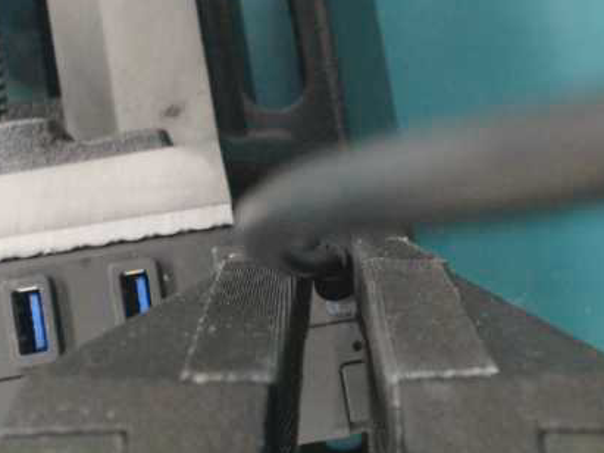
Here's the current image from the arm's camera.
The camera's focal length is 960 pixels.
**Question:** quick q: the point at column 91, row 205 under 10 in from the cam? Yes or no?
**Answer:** Yes

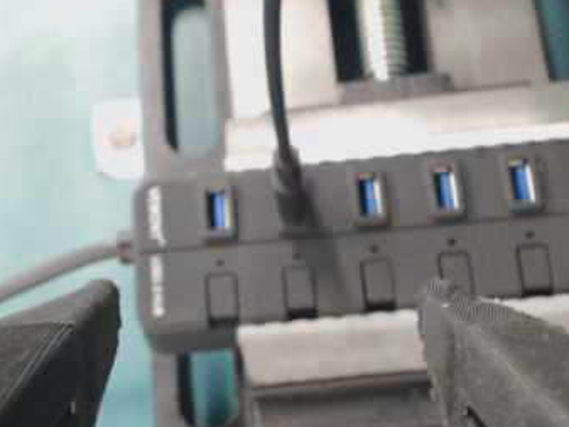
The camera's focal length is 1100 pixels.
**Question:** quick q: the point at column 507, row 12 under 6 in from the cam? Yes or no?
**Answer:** No

